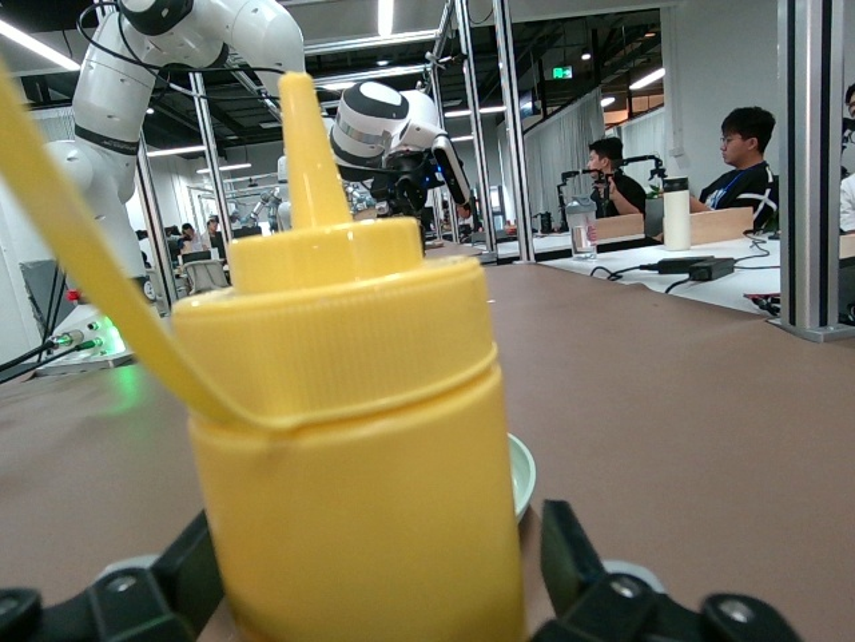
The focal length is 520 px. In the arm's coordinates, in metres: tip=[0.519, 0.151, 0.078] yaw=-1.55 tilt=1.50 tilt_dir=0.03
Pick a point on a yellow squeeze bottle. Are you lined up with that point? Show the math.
Yellow squeeze bottle: at (348, 442)
Going straight down, the gripper lands: below the picture
Gap right in the picture ≈ 0.003 m
Gap up in the picture ≈ -0.062 m (as if seen from straight overhead; perspective puts the point's pixel above the landing spot)
Picture right, in the arm's axes = (cos(yaw), sin(yaw)) = (cos(-1.55), sin(-1.55)) = (0.021, -1.000)
Picture up, in the arm's axes = (-sin(yaw), cos(yaw)) = (1.000, 0.021)
Move = gap right * picture right + gap up * picture up = 0.003 * (0.021, -1.000) + (-0.062) * (1.000, 0.021) = (-0.062, -0.004) m
Goal = tip + move = (0.519, 0.151) + (-0.062, -0.004) = (0.457, 0.147) m
Distance to move = sqrt((-0.062)^2 + (-0.004)^2) = 0.062 m
Lined up (within 0.02 m)? 0.062 >= 0.02, so no
